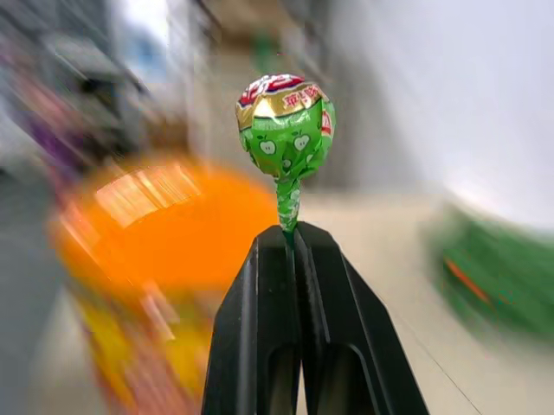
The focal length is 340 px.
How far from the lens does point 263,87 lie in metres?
0.089

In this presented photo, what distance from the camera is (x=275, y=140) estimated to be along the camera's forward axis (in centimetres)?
8.4

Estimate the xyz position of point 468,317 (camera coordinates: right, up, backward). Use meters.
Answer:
(0.235, -0.132, -0.405)

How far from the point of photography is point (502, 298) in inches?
16.45

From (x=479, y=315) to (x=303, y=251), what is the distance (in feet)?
1.390

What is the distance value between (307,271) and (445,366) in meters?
0.368

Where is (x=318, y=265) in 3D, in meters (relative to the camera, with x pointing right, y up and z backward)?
(0.010, -0.013, -0.073)

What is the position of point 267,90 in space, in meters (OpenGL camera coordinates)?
(-0.001, 0.030, -0.089)

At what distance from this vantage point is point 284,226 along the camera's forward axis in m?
0.093

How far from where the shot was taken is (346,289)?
6.8 centimetres

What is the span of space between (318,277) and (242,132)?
0.042 meters

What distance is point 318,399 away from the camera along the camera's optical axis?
6.4cm

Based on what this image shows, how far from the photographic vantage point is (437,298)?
43.2cm

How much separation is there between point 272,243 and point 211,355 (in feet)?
0.098

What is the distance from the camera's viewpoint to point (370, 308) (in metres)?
0.065

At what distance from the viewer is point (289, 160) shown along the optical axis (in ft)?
0.283

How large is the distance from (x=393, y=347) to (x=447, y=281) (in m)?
0.460

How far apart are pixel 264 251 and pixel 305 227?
18 millimetres
